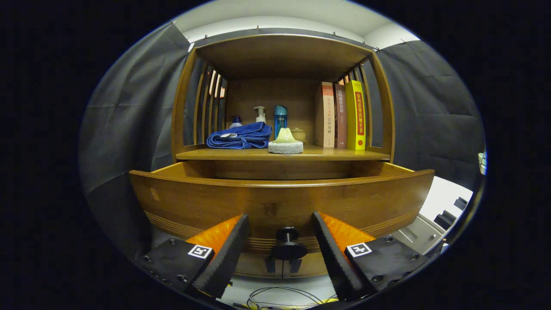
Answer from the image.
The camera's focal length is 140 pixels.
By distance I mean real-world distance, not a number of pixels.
For the log: distance between point <347, 218> and point <254, 187>? Round it.
13 centimeters or so.
Camera distance of point <184, 77>? Round it.
26 centimeters or so.
Need depth of point <186, 159> from the camera. Round it.
The camera is 30 centimeters from point <186, 159>.
